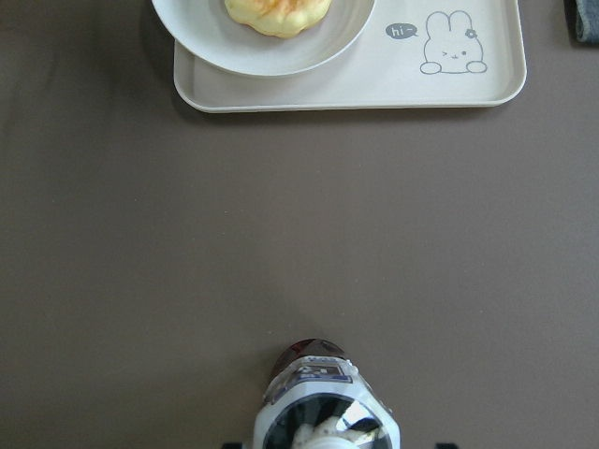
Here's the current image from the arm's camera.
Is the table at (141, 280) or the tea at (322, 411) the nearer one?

tea

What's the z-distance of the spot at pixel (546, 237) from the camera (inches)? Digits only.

14.2

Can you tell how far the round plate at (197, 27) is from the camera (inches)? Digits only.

15.0

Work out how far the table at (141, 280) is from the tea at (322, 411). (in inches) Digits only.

9.2

